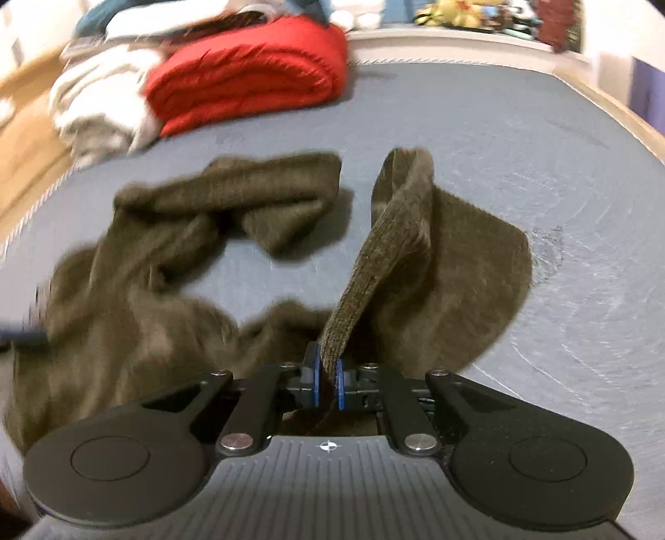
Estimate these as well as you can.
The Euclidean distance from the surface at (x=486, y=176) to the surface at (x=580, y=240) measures 15.8 centimetres.
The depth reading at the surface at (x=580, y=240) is 26.2 centimetres.
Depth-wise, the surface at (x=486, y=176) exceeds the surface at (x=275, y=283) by 6.3 centimetres.
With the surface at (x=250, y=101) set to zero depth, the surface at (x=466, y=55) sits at 18.8 centimetres.
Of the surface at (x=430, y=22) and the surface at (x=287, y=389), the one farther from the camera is the surface at (x=430, y=22).
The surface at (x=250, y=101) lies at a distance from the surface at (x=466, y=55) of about 87.6 centimetres.
